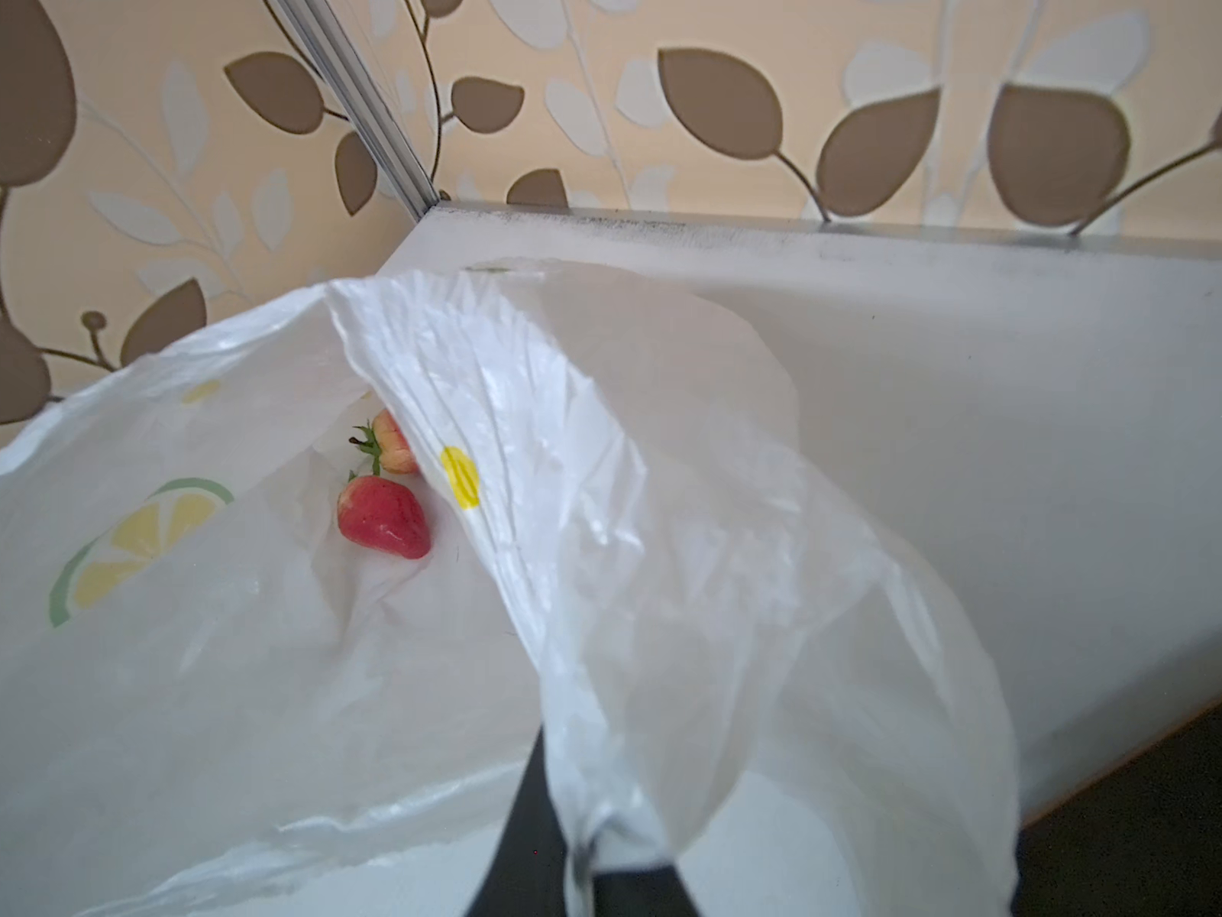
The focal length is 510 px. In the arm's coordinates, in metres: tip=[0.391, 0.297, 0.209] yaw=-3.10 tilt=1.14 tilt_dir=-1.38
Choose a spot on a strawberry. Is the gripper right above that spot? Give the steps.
Strawberry: pixel (382, 516)
Where the gripper would land: (702, 812)
Gap right in the picture ≈ -0.186 m
Gap up in the picture ≈ 0.160 m
Picture right, in the arm's axes = (cos(yaw), sin(yaw)) = (cos(-3.10), sin(-3.10)) = (-0.999, -0.042)
Picture up, in the arm's axes = (-sin(yaw), cos(yaw)) = (0.042, -0.999)
Move = gap right × picture right + gap up × picture up = -0.186 × (-0.999, -0.042) + 0.160 × (0.042, -0.999) = (0.193, -0.152) m
New position = tip + move = (0.391, 0.297) + (0.193, -0.152) = (0.584, 0.145) m
Distance to move = √(0.193² + (-0.152)²) = 0.246 m
Lined up (within 0.02 m)? 0.246 ≥ 0.02, so no
